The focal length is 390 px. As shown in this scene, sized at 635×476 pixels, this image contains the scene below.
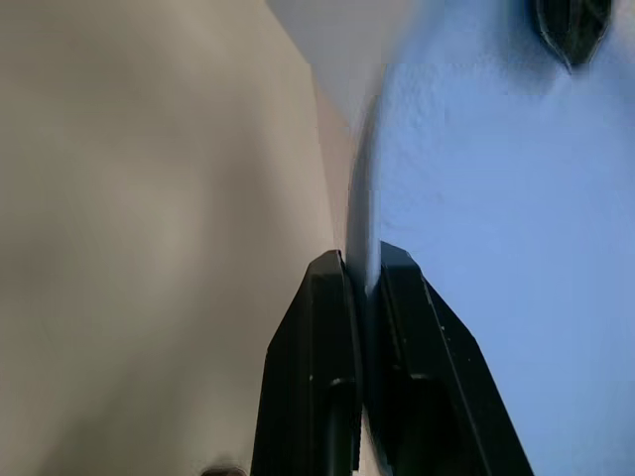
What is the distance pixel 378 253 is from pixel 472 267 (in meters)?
0.06

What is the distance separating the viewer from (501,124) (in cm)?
12.8

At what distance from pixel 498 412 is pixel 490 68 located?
0.359 ft

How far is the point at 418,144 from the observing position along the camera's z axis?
0.11 metres

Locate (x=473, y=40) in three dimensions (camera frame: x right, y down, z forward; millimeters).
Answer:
(51, -63, 123)

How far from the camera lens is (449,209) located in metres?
0.11

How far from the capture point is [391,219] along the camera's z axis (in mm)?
106

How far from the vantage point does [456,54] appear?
4.70 inches

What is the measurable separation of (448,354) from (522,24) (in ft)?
0.41

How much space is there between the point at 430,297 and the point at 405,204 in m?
0.04

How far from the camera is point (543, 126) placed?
138 millimetres

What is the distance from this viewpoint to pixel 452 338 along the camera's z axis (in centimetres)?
6.6

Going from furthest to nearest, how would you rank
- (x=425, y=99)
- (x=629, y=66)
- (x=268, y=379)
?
(x=629, y=66)
(x=425, y=99)
(x=268, y=379)

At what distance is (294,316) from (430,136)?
72mm

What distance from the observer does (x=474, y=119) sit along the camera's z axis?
4.81 inches

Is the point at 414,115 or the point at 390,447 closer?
the point at 390,447

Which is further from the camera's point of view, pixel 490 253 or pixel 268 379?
pixel 490 253

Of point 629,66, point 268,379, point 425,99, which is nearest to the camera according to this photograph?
point 268,379

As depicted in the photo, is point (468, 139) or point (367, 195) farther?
point (468, 139)

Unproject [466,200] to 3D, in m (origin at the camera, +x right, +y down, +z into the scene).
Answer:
(0.047, -0.011, 0.118)

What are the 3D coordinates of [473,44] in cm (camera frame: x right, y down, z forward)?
(5.1, -6.1, 12.3)

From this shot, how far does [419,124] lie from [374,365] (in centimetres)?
7.3

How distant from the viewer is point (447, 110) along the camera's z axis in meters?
0.12
